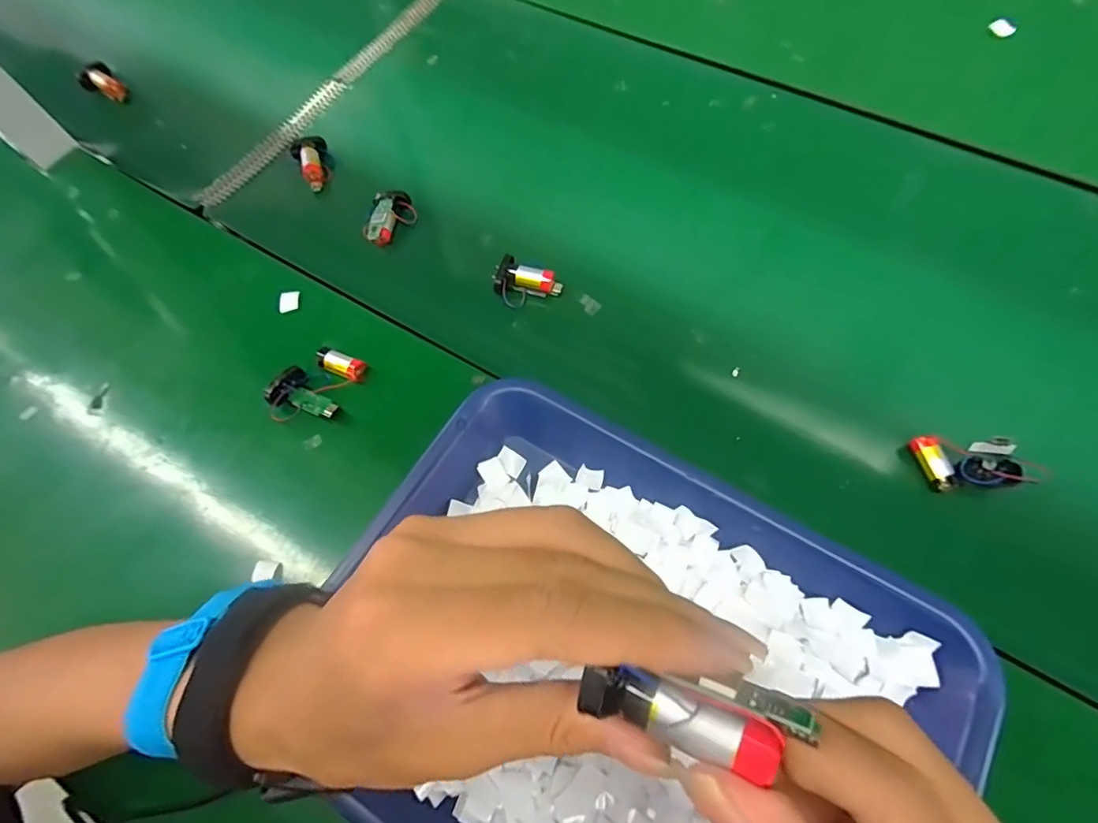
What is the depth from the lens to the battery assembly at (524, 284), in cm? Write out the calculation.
Edge pixels: (493, 284), (564, 284)
Real size across the line of sight ≈ 5.7 cm
Size in pixels = 564 - 493 = 71 px
Focal length ≈ 550 px
Depth = focal length · real size / size in pixels = 550 · 5.7 / 71 = 44.2 cm
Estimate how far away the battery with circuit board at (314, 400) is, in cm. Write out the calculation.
Edge pixels: (272, 416), (364, 362)
Real size across the line of sight ≈ 7.9 cm
Size in pixels = √((364 - 272)² + (416 - 362)²) = 107 px
Depth = focal length · real size / size in pixels = 550 · 7.9 / 107 = 40.6 cm
